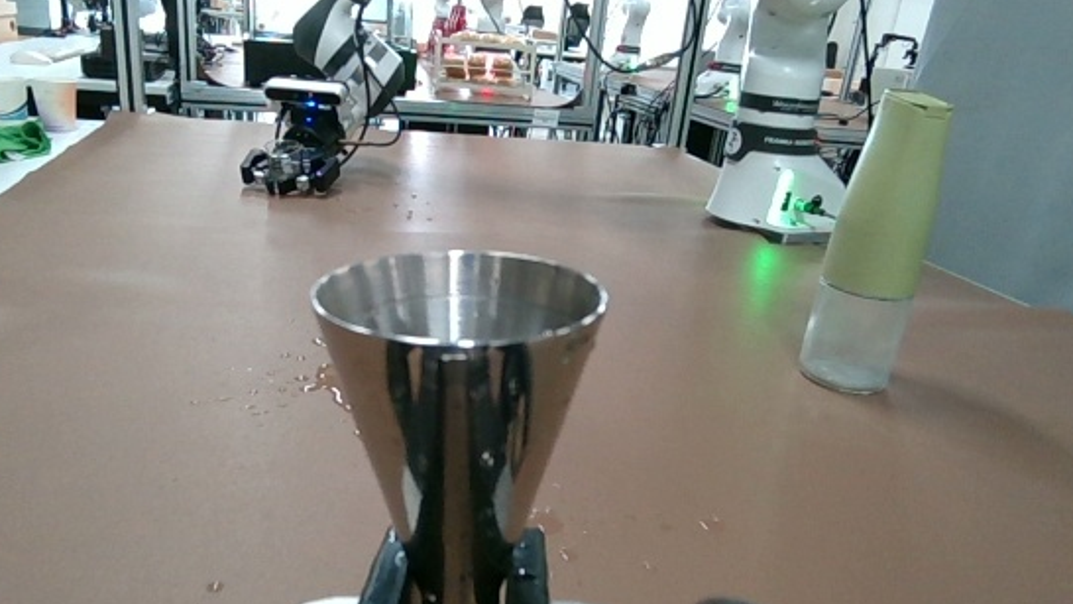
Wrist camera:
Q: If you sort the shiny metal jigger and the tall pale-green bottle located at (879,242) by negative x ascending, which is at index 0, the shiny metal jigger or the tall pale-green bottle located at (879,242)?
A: the tall pale-green bottle
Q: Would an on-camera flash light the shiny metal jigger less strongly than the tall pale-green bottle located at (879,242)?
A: no
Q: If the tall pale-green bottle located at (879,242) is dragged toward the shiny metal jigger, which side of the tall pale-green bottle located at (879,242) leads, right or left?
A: left
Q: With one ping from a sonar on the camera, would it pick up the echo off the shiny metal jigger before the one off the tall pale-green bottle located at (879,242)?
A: yes
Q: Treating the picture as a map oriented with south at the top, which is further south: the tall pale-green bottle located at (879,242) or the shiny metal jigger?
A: the tall pale-green bottle
